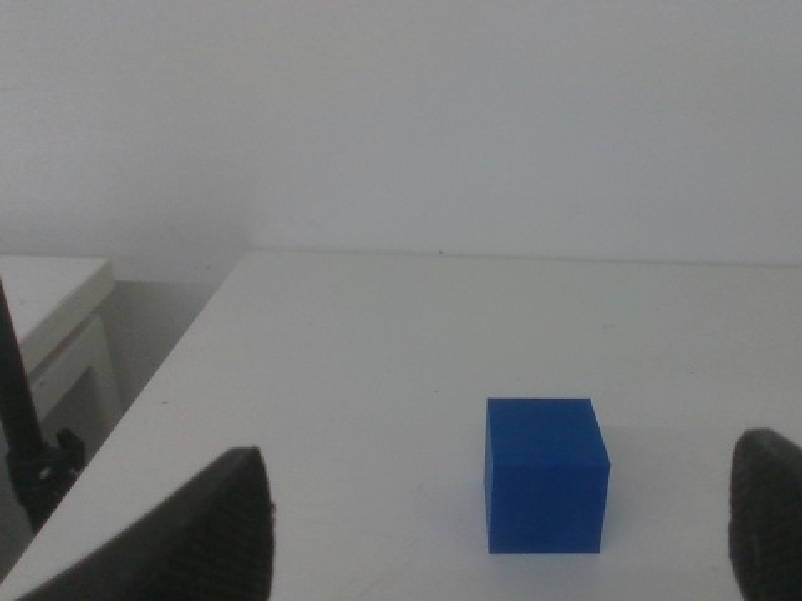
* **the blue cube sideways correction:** Right: 23 millimeters
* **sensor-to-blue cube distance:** 319 millimeters
